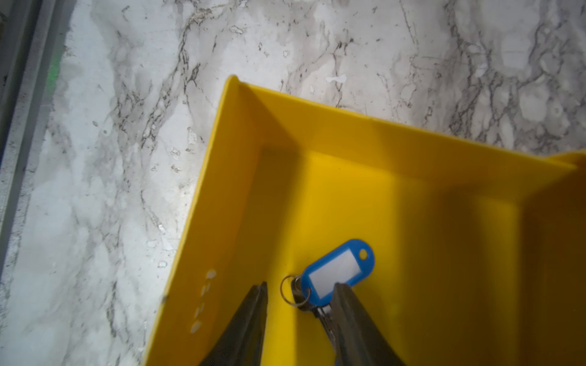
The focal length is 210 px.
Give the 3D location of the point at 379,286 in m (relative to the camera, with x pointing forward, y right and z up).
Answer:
(0.129, 0.054, -0.061)

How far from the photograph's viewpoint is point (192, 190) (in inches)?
5.45

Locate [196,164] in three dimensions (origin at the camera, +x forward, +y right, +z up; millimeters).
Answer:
(141, -68, 11)

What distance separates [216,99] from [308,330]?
15.6 centimetres

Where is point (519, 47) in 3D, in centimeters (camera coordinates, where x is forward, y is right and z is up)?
(16.1, 17.7, 9.9)

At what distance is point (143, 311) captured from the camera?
0.127 m

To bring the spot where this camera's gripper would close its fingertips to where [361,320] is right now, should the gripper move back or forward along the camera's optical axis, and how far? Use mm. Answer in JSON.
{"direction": "back", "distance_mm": 30}

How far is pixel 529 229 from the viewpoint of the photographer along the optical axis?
0.443ft

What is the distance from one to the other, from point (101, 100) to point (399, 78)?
219 millimetres

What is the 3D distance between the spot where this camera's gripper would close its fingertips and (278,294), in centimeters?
3.7

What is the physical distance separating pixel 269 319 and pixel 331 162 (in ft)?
0.331

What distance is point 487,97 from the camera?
0.154 m

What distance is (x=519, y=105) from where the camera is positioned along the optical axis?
6.03 inches

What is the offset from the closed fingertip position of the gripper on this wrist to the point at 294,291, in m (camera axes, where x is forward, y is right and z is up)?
(0.031, 0.000, -0.013)

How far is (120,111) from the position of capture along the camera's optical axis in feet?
0.479

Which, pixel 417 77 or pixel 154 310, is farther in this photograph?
pixel 417 77

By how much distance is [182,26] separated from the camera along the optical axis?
0.516 feet

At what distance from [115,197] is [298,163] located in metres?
0.124

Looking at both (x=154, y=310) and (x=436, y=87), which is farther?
(x=436, y=87)

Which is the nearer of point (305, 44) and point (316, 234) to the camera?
point (316, 234)

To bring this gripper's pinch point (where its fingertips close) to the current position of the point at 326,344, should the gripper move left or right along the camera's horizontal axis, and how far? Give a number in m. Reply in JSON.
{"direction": "right", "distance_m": 0.019}

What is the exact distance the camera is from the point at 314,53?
0.512 feet

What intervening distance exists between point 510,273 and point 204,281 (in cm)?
18.6

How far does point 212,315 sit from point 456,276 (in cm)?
15.2

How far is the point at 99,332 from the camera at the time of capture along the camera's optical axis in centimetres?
12.4
